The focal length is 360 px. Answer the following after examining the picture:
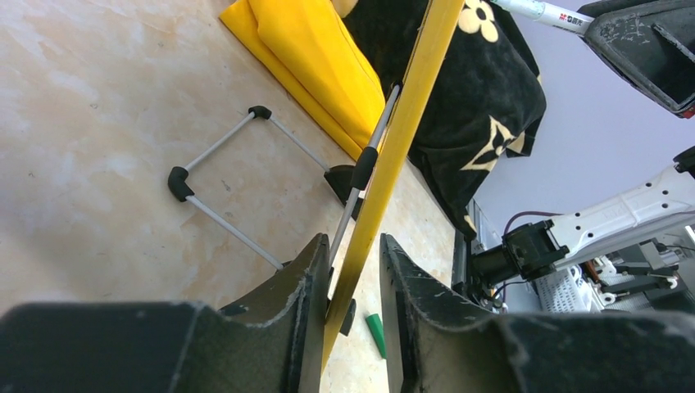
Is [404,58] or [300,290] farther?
[404,58]

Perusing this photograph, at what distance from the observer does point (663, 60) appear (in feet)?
0.69

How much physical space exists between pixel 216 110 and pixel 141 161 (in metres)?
0.10

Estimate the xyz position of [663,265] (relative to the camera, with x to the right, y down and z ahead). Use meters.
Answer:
(0.894, 0.200, 1.009)

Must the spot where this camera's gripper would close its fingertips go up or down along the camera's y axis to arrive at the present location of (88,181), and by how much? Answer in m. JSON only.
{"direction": "up", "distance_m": 0.028}

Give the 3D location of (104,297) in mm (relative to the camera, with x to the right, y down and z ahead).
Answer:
(-128, 52, 180)

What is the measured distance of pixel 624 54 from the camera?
0.21 m

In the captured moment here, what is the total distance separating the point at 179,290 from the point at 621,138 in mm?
918

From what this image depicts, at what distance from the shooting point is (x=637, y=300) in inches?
56.25

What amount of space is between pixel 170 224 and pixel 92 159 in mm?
58

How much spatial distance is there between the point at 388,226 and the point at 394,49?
0.32m

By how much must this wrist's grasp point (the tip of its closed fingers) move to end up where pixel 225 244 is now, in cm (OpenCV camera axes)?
(-9.3, 1.5, 10.6)

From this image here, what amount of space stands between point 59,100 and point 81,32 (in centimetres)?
6.6

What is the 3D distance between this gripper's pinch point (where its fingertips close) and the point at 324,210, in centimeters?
22.9

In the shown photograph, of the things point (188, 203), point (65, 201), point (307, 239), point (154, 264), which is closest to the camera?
point (65, 201)

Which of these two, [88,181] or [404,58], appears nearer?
[88,181]

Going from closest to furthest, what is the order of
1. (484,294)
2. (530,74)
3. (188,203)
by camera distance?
(188,203)
(484,294)
(530,74)

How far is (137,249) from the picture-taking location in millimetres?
204

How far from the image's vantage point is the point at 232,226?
0.869ft

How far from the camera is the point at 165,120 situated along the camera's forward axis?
263 mm

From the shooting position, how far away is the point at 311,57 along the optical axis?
42.0cm

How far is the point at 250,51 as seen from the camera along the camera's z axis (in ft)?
1.32

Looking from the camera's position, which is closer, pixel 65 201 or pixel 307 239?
pixel 65 201

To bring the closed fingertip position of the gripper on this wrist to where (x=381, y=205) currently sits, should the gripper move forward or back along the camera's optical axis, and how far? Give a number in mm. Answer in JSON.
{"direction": "back", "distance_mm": 45}

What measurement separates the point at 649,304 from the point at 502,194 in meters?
1.03

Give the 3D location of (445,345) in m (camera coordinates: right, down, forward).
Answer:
(0.012, 0.020, 0.047)

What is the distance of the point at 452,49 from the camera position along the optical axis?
0.60 m
